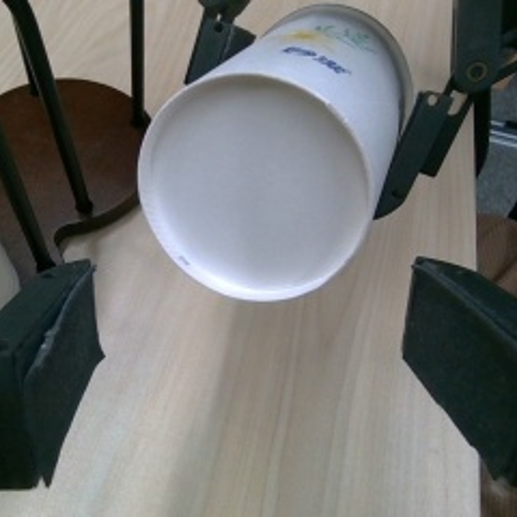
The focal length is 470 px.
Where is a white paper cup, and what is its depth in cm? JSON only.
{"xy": [272, 141], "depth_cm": 9.7}
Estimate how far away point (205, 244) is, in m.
0.113
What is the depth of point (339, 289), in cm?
23.0
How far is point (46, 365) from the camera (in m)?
0.072
